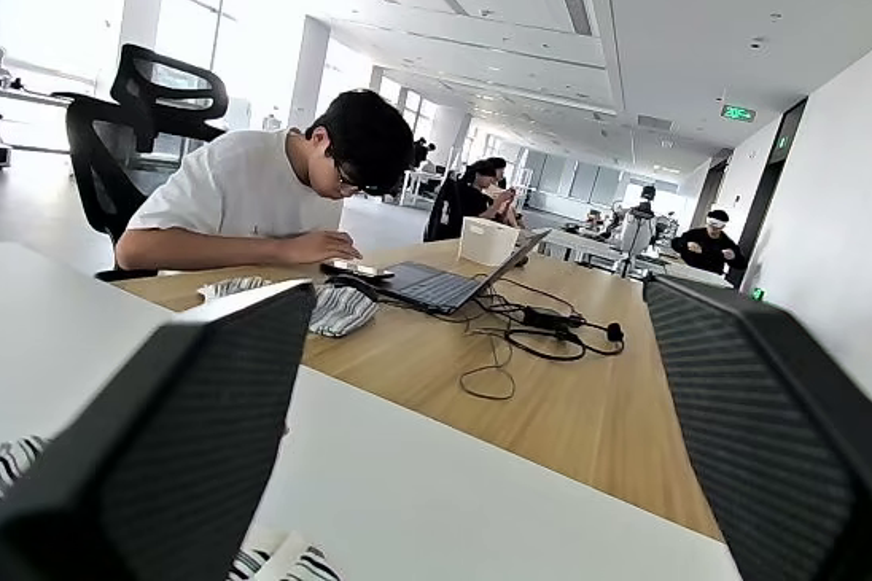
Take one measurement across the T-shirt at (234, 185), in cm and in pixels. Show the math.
Physical size ≈ 19.5 cm
Endpoints: (234, 132), (234, 236)
Size in pixels = 236 − 132 = 104 px
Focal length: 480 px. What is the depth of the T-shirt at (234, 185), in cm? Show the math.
Distance = focal length × physical size ÷ size in pixels = 480 × 19.5 ÷ 104 = 90.0 cm
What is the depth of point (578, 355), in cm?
78.7
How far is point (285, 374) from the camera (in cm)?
8.6
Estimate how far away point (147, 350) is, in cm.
6.2
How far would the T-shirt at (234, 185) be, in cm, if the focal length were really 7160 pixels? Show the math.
Distance = focal length × physical size ÷ size in pixels = 7160 × 19.5 ÷ 104 = 1342.5 cm
